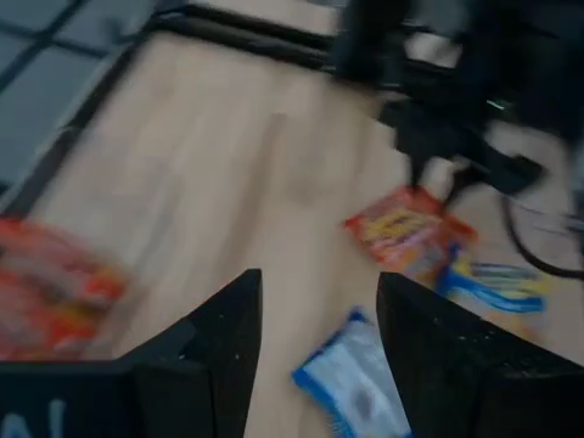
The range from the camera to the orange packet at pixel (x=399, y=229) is 51.6 cm.
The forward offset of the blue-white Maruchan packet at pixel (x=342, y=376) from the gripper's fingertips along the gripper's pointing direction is 22.2 cm.
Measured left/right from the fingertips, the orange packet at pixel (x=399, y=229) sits 13.2 cm right.
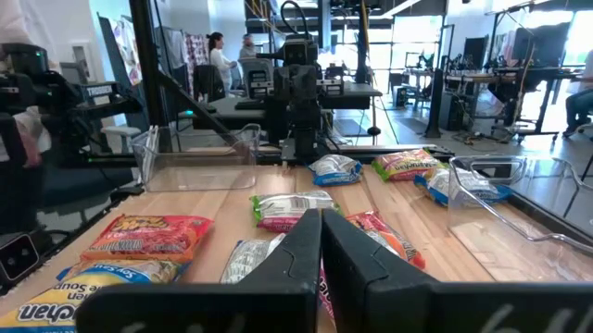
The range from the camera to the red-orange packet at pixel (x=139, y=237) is 38.2 cm.
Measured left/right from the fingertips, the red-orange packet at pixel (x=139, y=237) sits 20.9 cm left.
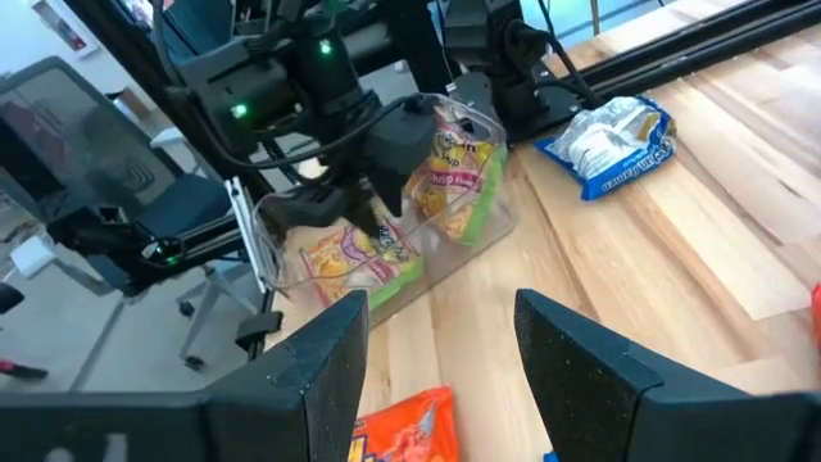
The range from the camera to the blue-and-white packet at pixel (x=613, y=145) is 41.1 cm.
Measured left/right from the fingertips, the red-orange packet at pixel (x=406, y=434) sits 1.1 cm left.
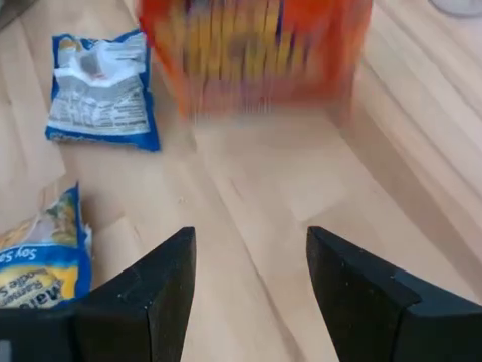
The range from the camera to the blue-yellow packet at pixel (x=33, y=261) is 27.6 cm.
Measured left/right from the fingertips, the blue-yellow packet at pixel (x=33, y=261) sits 17.4 cm left.
